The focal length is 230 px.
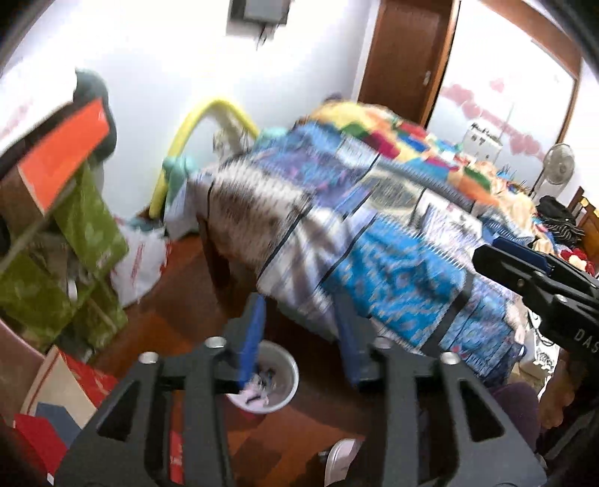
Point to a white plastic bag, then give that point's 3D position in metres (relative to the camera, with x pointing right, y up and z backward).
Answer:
(140, 262), at (-0.577, -0.077, -0.692)

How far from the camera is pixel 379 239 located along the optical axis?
435mm

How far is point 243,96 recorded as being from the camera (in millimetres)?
1144

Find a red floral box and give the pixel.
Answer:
[79, 378]

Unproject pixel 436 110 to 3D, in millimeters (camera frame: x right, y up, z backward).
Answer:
(1345, 1288, -1690)

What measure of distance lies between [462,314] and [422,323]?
0.319 ft

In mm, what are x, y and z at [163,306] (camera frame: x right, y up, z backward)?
(-509, -242, -725)

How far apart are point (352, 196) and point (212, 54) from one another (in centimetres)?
100.4

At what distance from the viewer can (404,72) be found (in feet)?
6.635

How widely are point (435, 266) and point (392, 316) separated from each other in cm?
13.5

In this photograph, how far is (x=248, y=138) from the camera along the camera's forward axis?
1342 millimetres

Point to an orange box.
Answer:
(64, 154)

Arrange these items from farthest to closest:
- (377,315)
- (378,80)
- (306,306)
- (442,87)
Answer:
(378,80) → (442,87) → (306,306) → (377,315)

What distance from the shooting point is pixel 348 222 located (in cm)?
44.5

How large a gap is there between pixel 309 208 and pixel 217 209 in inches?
7.89

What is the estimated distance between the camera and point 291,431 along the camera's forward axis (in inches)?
20.23

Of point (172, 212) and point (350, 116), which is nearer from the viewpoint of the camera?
point (172, 212)

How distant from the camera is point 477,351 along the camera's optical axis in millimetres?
344

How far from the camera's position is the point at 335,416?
1.833 feet

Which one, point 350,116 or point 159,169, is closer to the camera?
point 350,116
